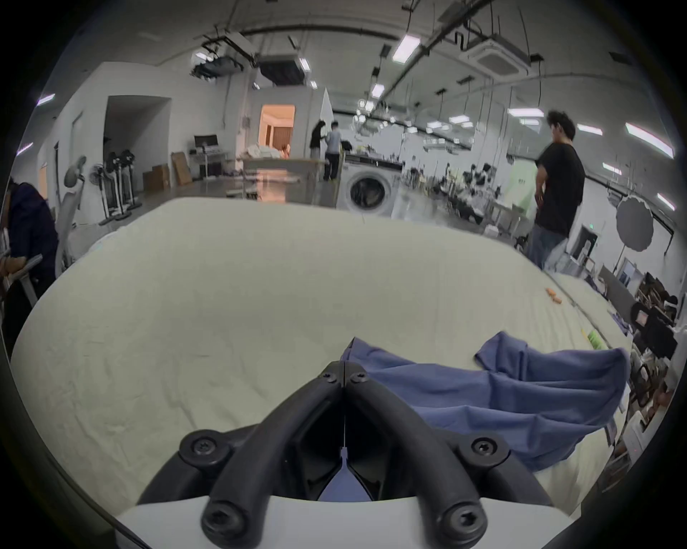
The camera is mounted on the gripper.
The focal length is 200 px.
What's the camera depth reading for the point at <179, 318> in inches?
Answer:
10.0
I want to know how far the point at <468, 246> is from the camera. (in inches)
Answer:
30.6
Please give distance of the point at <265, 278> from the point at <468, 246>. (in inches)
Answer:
32.2
